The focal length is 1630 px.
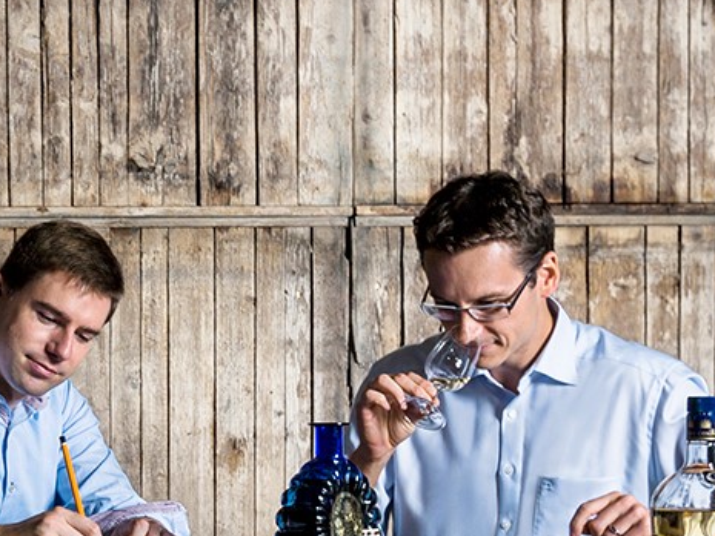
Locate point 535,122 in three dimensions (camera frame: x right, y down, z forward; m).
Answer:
(0.41, -0.34, 3.83)

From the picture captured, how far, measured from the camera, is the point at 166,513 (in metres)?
2.64

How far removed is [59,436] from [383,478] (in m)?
0.60

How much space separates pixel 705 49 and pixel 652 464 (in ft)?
4.17

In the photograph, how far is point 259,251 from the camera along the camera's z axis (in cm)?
375

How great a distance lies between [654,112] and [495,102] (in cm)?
37

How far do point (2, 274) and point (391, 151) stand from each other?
3.99 ft

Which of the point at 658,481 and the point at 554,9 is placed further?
the point at 554,9

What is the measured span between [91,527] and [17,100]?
5.77 feet

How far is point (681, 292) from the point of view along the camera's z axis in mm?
3851

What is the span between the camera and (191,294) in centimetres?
372

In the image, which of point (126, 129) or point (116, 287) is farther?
point (126, 129)

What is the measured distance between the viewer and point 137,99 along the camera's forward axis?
3.73m

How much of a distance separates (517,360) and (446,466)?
9.2 inches

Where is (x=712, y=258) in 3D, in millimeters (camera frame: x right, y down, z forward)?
(823, -20, 3866)

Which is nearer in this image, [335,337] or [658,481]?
[658,481]

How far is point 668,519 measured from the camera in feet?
6.61

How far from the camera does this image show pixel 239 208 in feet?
12.3

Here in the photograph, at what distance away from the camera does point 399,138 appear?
12.5 ft

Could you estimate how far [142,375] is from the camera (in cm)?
371

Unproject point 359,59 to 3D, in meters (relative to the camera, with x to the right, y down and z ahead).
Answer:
(0.00, -0.48, 3.79)
